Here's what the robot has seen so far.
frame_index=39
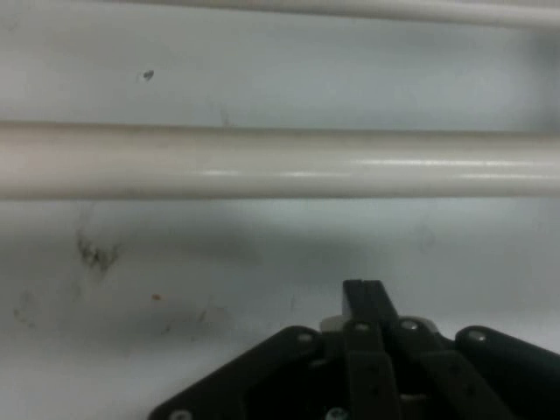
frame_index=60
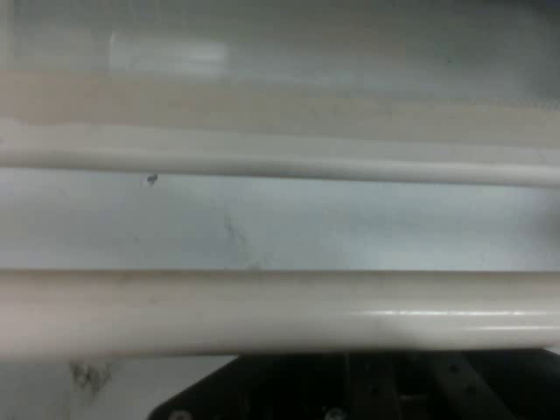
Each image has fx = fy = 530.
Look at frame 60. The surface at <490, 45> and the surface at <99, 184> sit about 24.3cm from each other.
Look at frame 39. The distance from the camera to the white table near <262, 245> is 27.1cm.
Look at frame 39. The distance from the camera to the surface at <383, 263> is 27.9cm.
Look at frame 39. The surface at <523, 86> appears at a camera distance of 31.9cm.
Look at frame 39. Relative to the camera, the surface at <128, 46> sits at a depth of 28.2cm.
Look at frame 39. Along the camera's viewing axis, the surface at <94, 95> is 27.4cm out.
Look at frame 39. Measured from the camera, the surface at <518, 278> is 29.0cm away.
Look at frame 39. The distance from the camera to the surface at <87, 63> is 27.6cm.
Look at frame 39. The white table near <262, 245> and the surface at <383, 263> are 6.4cm apart.
